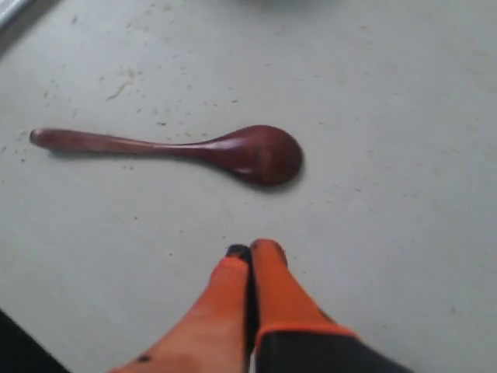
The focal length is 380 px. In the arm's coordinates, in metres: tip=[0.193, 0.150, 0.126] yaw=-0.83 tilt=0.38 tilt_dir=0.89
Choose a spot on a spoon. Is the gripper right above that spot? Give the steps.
Spoon: at (178, 147)
Spot straight below the gripper: (257, 224)
Gap right in the picture ~ -0.055 m
Gap up in the picture ~ 0.051 m
Picture right, in the arm's axes = (cos(yaw), sin(yaw)) = (cos(-0.83), sin(-0.83)) = (0.675, -0.738)
Picture up, in the arm's axes = (-sin(yaw), cos(yaw)) = (0.738, 0.675)
Move = gap right * picture right + gap up * picture up = -0.055 * (0.675, -0.738) + 0.051 * (0.738, 0.675) = (0.001, 0.075) m
New position = tip + move = (0.193, 0.150) + (0.001, 0.075) = (0.194, 0.225) m
Distance to move = sqrt(0.001**2 + 0.075**2) = 0.075 m
Lined up (within 0.02 m)? 0.075 >= 0.02, so no
